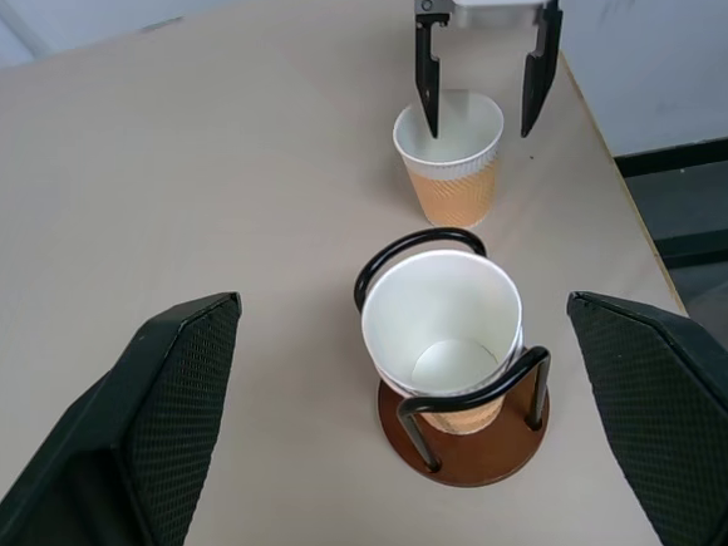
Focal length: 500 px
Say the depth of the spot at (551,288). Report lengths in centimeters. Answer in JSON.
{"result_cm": 34.1}

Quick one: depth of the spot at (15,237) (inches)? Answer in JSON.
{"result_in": 19.5}

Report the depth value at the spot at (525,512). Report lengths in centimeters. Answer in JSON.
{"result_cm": 27.2}

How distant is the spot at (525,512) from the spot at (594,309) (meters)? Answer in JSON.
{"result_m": 0.221}

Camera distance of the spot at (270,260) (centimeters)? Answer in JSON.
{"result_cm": 40.6}

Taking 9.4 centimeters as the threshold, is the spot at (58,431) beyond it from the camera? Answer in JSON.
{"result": false}

